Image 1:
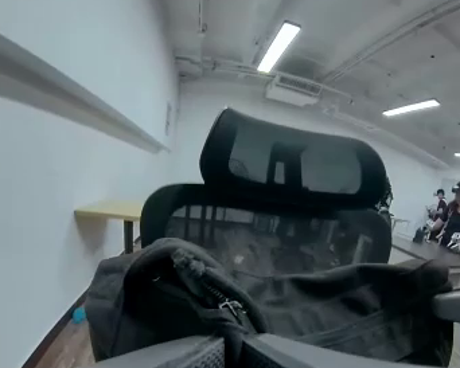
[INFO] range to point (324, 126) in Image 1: 4.32 metres
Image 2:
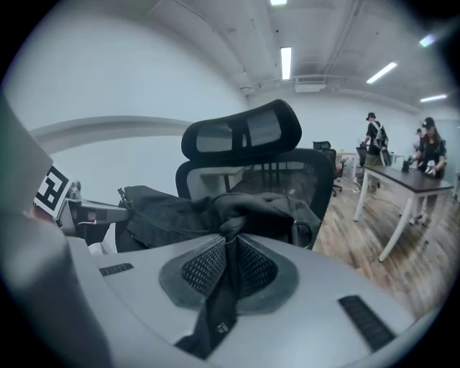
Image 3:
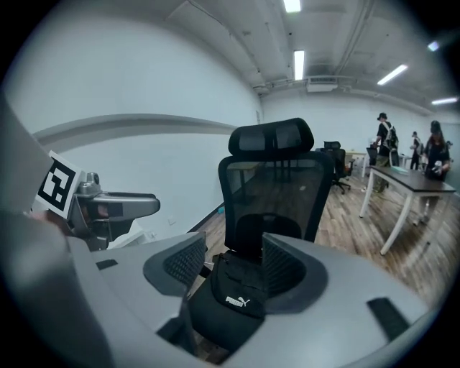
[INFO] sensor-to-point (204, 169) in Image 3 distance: 1.51 metres
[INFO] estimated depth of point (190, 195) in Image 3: 1.34 metres
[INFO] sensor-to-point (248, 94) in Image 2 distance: 3.18 metres
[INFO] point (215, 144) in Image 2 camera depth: 0.33 metres
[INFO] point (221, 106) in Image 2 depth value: 1.92 metres
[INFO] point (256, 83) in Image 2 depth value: 2.50 metres
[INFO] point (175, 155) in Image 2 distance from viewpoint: 1.23 metres
